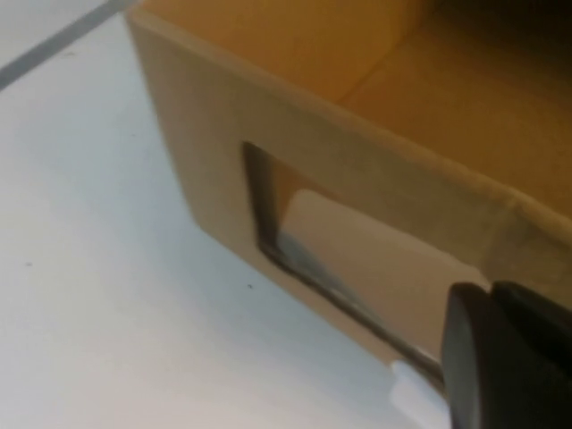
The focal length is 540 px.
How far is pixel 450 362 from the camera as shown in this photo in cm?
11.3

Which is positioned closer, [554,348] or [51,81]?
[554,348]

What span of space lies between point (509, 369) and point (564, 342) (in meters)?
0.014

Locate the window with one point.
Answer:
(357,267)

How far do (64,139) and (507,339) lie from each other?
0.499m

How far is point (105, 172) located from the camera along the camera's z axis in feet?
1.600

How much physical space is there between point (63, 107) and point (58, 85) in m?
0.040

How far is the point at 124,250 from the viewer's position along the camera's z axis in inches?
17.00

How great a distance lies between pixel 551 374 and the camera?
82 mm

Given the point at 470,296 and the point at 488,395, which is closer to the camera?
the point at 488,395

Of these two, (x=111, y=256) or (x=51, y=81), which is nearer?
(x=111, y=256)

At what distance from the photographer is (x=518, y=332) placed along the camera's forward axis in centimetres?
9.5

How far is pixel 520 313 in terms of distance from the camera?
100mm

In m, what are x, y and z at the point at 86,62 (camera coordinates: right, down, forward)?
(-0.213, -0.176, 0.602)

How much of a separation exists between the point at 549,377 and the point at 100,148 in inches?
19.03

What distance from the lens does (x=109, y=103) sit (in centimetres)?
55.3

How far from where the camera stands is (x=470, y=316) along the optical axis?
0.324 ft

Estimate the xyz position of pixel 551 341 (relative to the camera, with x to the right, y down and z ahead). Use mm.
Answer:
(45, 20, 90)
